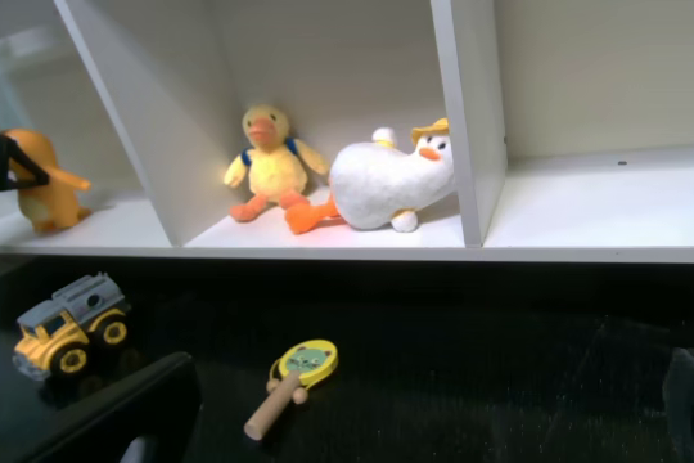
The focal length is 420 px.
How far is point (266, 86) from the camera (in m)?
0.498
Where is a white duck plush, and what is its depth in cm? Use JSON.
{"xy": [390, 181], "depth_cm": 34.7}
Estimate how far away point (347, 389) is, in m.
0.332
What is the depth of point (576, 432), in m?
0.263
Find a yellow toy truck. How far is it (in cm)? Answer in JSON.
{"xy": [75, 320], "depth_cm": 41.9}
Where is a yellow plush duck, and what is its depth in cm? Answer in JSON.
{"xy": [278, 178], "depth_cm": 47.1}
